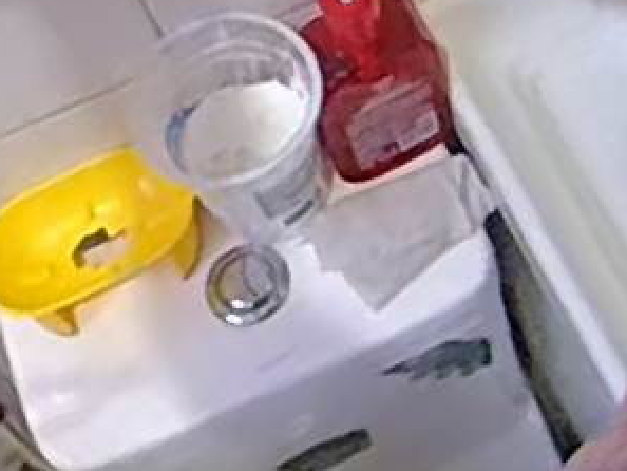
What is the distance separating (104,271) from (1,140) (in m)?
0.113

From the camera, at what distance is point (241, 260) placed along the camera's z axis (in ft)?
3.037

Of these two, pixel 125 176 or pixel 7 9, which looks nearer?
pixel 7 9

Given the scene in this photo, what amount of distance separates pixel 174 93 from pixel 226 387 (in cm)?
20.9

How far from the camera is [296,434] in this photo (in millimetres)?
1110

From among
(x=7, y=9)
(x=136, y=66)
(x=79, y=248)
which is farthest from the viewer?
(x=79, y=248)

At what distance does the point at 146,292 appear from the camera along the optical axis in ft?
3.033

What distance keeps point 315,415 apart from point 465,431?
5.50 inches

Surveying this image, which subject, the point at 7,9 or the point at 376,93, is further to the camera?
the point at 376,93

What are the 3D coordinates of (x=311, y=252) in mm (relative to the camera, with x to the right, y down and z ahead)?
(-1, 11, 913)

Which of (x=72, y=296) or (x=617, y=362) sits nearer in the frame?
(x=617, y=362)

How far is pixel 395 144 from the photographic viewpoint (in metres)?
0.895

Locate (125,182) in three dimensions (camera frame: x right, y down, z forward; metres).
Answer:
(-0.131, -0.038, 0.918)

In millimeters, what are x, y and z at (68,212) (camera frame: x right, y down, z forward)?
(-169, -17, 918)

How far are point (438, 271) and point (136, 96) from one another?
239mm

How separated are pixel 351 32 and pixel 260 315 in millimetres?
225

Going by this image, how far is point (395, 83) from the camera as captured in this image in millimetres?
849

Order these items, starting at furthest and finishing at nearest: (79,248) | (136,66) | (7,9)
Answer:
(79,248)
(136,66)
(7,9)

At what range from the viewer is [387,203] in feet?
2.986

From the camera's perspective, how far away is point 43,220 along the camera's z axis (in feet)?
2.998

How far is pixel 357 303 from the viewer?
2.969ft

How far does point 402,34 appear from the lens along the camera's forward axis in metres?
0.856

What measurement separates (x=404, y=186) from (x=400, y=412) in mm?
299
